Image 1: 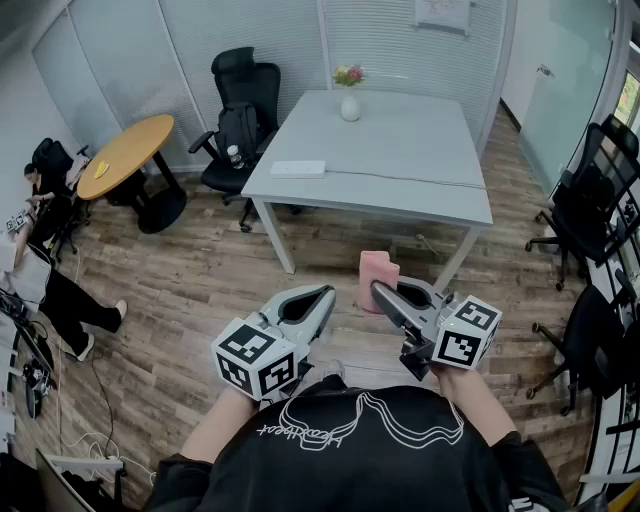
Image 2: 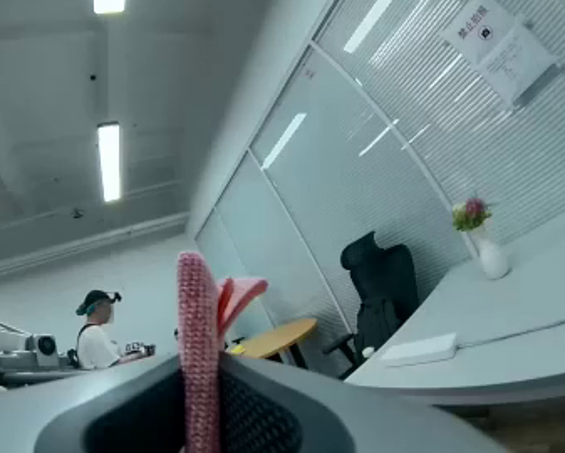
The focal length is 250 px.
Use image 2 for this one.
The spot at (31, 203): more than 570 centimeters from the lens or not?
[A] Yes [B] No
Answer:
B
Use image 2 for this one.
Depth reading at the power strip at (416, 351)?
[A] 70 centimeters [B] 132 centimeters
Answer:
A
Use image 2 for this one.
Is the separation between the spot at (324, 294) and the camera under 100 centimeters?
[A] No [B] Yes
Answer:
A
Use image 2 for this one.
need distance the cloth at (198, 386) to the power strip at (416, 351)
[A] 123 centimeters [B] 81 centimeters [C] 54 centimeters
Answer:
B
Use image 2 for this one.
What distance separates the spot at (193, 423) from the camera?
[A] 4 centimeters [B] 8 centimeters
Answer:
B
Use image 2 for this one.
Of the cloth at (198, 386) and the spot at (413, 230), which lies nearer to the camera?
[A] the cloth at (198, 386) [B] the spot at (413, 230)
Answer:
A
